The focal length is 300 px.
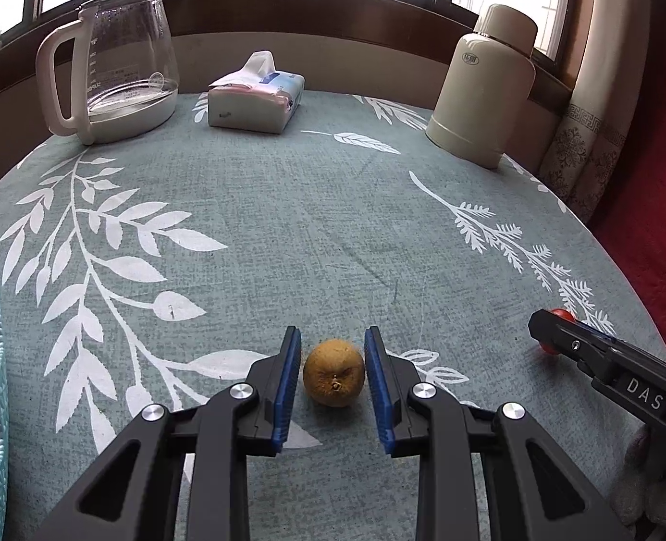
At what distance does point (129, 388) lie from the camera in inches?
4.03

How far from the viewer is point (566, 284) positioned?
21.4 cm

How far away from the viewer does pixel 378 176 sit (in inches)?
10.08

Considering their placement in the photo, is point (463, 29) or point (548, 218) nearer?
point (548, 218)

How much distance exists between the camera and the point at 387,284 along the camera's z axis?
176 mm

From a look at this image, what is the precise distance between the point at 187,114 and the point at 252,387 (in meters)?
0.371

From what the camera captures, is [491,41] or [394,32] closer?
[491,41]

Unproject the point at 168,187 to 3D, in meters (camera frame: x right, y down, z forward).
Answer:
(-0.128, -0.064, 0.198)

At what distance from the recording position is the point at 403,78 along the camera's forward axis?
1.762ft

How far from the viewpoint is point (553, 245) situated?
0.832 feet

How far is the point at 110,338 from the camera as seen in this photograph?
114 millimetres

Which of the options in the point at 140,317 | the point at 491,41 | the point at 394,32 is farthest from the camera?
the point at 394,32

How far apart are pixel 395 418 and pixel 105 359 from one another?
0.429ft

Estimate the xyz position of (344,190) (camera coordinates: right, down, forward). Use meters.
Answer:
(0.009, -0.064, 0.232)

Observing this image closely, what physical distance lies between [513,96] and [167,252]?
1.404 ft

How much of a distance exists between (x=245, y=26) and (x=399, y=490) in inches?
25.43

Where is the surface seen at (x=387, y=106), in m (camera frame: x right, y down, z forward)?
(0.090, -0.269, 0.429)

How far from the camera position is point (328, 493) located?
0.093m

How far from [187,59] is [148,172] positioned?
0.387 metres

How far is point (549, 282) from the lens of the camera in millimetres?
210

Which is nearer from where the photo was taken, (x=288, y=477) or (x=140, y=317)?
(x=288, y=477)

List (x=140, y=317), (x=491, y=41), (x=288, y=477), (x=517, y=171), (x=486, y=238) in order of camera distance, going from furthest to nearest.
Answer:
(x=517, y=171)
(x=491, y=41)
(x=486, y=238)
(x=140, y=317)
(x=288, y=477)

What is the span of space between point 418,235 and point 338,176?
8.6 centimetres
